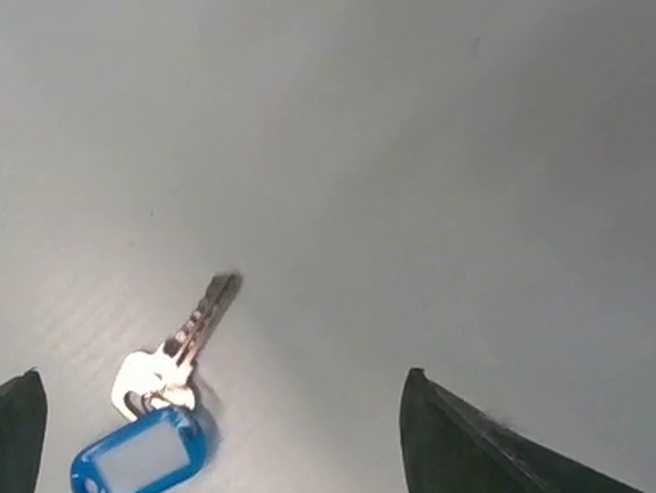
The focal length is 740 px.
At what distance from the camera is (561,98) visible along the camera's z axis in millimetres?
189

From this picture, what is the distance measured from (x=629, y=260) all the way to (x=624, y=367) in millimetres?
26

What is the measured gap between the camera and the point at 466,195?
19.3 cm

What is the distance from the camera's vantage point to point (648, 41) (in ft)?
0.61

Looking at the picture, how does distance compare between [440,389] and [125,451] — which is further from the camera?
[125,451]

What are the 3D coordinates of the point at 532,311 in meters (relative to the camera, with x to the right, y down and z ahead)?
(0.050, 0.016, 0.189)

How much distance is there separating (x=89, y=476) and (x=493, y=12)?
0.17 meters

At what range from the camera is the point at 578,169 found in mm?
188

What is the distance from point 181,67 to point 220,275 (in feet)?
0.20

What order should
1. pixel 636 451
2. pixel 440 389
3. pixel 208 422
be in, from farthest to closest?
pixel 208 422, pixel 636 451, pixel 440 389

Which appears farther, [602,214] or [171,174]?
[171,174]

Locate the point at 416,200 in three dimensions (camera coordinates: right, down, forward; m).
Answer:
(0.022, -0.011, 0.195)

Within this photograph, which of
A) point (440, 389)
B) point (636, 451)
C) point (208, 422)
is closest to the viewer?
point (440, 389)

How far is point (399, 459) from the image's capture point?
194mm

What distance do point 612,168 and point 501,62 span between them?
0.121 ft

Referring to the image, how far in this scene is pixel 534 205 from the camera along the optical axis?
7.47 inches

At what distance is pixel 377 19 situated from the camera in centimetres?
19.8

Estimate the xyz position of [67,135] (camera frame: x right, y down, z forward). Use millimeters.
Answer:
(-78, -33, 215)

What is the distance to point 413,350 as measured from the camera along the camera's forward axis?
0.19 meters

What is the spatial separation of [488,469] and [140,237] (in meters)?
0.14

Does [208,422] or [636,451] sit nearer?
[636,451]

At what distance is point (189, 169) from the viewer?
0.679 feet

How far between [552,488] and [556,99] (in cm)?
12.1
